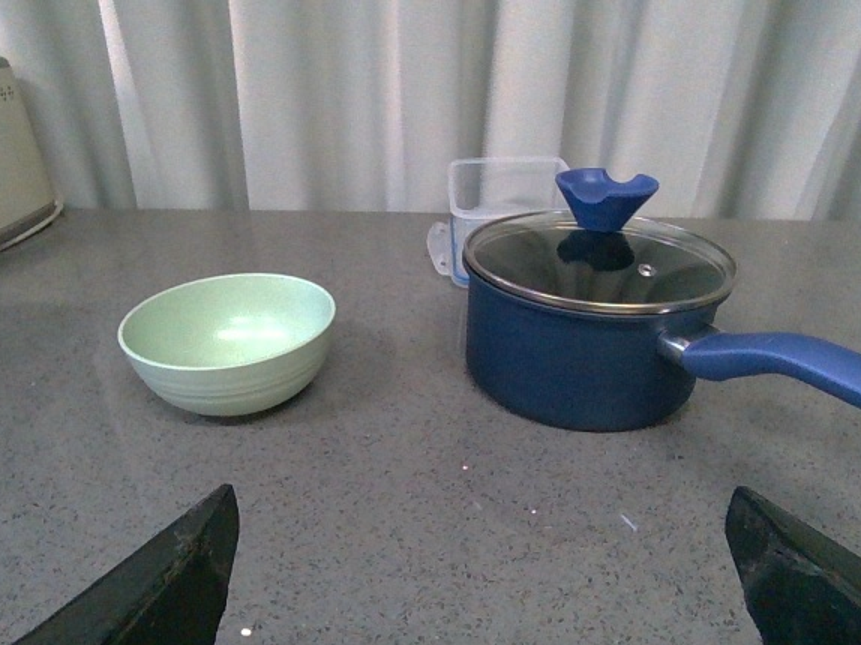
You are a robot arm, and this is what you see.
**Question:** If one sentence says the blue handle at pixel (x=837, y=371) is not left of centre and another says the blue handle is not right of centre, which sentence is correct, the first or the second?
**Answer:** the first

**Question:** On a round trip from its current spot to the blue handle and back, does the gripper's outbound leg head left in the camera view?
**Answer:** no

